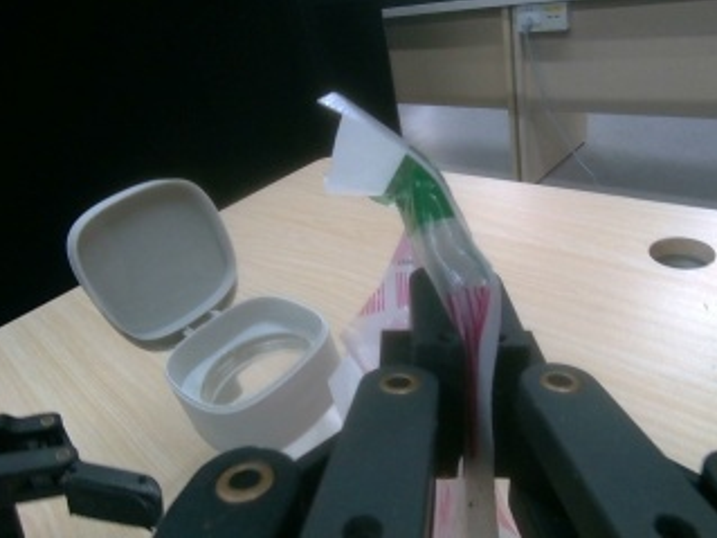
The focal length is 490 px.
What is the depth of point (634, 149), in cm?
220.7
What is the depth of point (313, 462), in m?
0.06
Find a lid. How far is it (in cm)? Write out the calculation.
Position in the image: (151, 257)
Edges: (92, 301), (219, 216)
Apparent size = sqrt((219 - 92)^2 + (301 - 216)^2) = 153 px
Real size ≈ 7.5 cm
Distance = focal length * real size / apparent size = 490 * 7.5 / 153 = 24.0 cm
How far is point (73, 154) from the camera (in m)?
0.88
